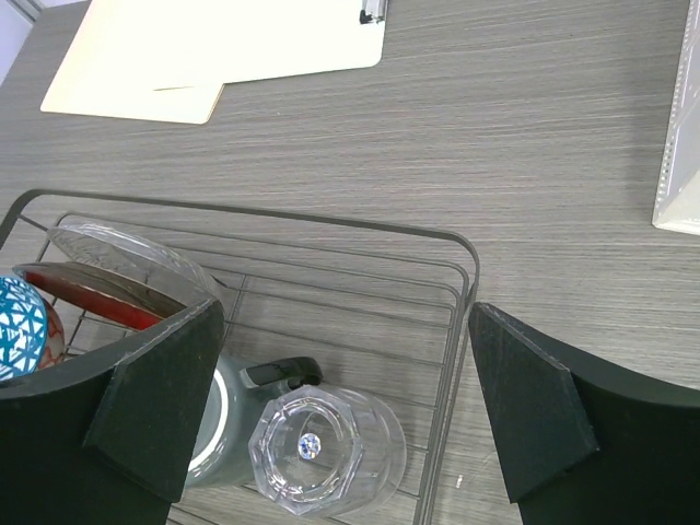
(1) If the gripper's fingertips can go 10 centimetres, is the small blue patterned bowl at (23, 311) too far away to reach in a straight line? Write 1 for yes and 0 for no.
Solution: 1
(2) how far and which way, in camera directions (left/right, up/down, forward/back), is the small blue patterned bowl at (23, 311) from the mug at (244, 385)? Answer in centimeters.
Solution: 17.1 centimetres to the left, then 3.9 centimetres up, then 4.6 centimetres forward
